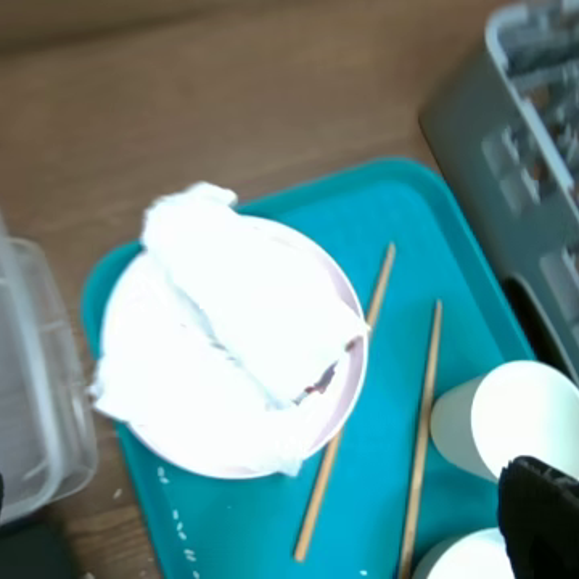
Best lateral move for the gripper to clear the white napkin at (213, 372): right.
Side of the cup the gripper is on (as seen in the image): left
